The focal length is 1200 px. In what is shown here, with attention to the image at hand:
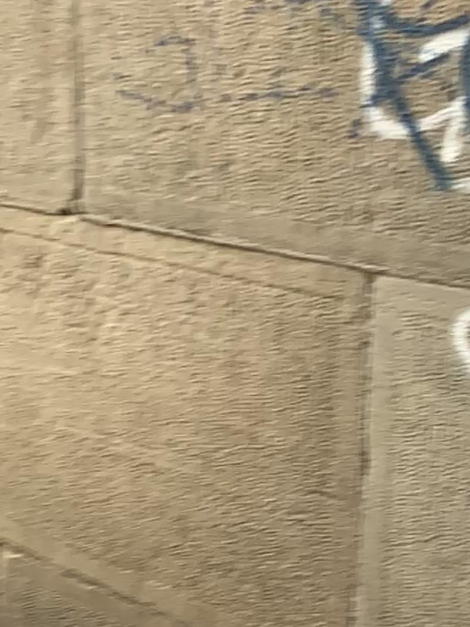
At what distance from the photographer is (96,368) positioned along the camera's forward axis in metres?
2.85

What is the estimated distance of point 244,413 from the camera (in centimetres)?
253

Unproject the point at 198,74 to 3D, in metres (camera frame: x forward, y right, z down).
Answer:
(2.49, -0.07, -0.48)

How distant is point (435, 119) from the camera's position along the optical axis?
6.85 ft

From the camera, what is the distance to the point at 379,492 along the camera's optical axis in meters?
2.29

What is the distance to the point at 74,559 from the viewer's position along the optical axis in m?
3.02

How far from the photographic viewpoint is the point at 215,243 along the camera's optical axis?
2.52 metres

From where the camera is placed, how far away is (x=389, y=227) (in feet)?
7.19

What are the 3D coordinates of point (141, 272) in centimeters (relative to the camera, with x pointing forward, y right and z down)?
(269, -20, -9)

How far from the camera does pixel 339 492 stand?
7.77ft

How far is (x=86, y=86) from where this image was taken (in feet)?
8.97
